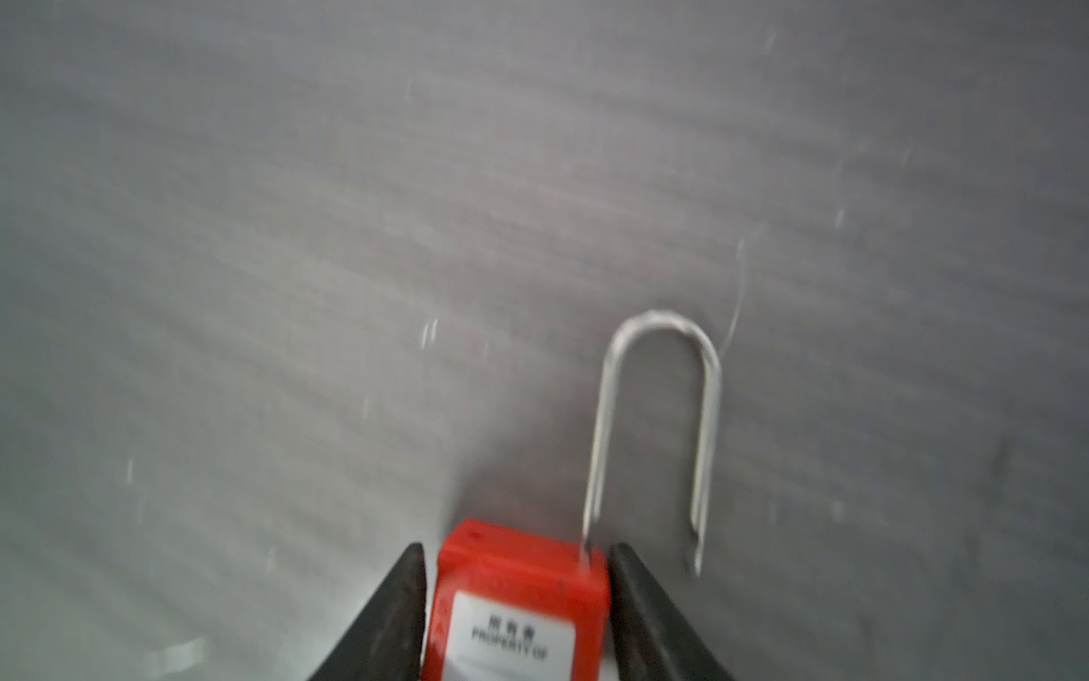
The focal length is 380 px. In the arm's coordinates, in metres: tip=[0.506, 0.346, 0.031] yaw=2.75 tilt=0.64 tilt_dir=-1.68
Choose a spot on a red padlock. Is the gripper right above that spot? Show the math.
Red padlock: pixel (518, 589)
Spot straight below the gripper: (515, 561)
Error right in the picture ~ 0.004 m
Error up in the picture ~ 0.001 m
Picture right, in the arm's axes = (cos(yaw), sin(yaw)) = (cos(2.75), sin(2.75)) = (-0.924, 0.382)
Picture up, in the arm's axes = (-sin(yaw), cos(yaw)) = (-0.382, -0.924)
Move = error right * picture right + error up * picture up = 0.004 * (-0.924, 0.382) + 0.001 * (-0.382, -0.924) = (-0.004, 0.001) m
Target = tip + move = (0.506, 0.346) + (-0.004, 0.001) = (0.502, 0.347) m
Distance to move = sqrt((-0.004)**2 + 0.001**2) = 0.004 m
Lined up (within 0.02 m)? 0.004 < 0.02, so yes
